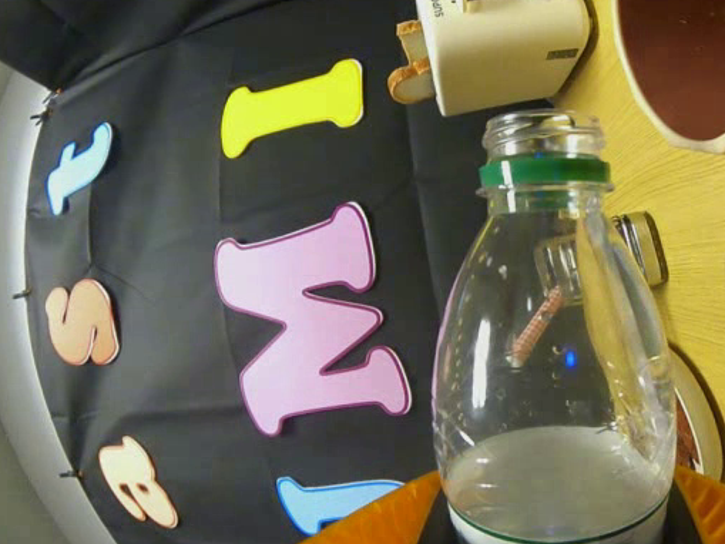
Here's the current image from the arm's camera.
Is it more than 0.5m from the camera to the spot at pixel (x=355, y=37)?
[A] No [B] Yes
[B]
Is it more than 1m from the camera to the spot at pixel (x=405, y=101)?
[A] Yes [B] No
[B]
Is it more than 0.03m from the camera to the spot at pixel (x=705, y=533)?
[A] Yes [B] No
[A]
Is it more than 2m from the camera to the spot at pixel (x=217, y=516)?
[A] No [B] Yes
[A]
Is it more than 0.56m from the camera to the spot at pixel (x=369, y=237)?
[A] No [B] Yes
[B]
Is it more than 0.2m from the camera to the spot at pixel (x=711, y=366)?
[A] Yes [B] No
[A]
